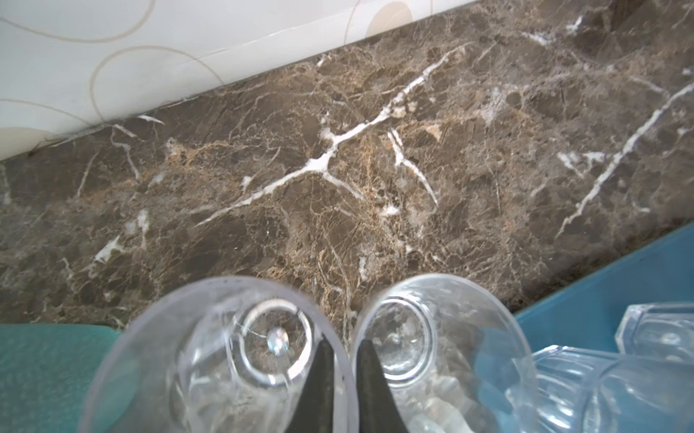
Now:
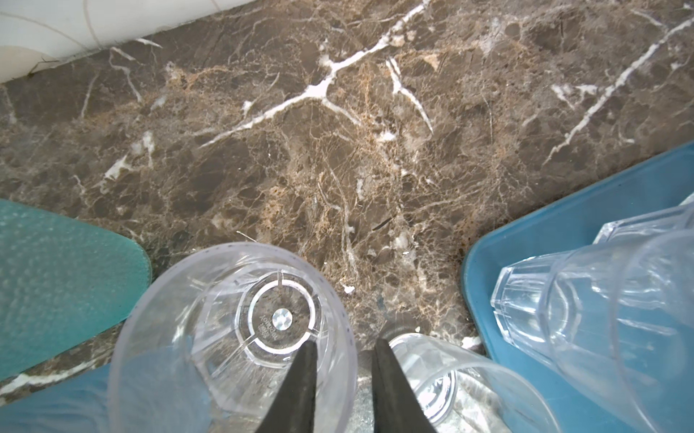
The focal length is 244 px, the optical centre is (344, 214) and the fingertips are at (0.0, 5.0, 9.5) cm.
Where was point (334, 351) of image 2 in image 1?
out of view
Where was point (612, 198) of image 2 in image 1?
[634, 275]
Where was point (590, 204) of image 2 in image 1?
[611, 282]
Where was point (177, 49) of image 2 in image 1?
[179, 125]
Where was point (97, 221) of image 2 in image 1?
[82, 309]
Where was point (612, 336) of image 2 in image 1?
out of view
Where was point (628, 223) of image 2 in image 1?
[659, 309]
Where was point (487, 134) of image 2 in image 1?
[494, 206]
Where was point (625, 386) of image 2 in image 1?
out of view
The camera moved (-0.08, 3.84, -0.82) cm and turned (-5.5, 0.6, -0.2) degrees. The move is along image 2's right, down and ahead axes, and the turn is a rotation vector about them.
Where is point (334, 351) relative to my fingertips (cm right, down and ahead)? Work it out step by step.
In image 1: out of view, so can't triangulate
Depth by eye ≈ 11.8 cm
Right of the camera ≈ -0.4 cm
Down from the camera ≈ 6.2 cm
Offset = (right, down, depth) − fingertips = (-0.4, 6.2, 11.8) − (0.0, 5.0, 9.5) = (-0.4, 1.2, 2.3) cm
If I closed now, would that point be between the fingertips? no
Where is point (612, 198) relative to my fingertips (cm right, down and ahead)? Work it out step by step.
In image 1: (634, 275)
Lens distortion: small, but non-square pixels can throw off triangulation
Depth by eye ≈ 19.7 cm
Right of the camera ≈ 21.8 cm
Down from the camera ≈ -1.2 cm
Offset = (right, down, depth) − fingertips = (21.8, -1.2, 19.7) − (0.0, 5.0, 9.5) = (21.8, -6.2, 10.2) cm
If I closed now, would that point be between the fingertips? no
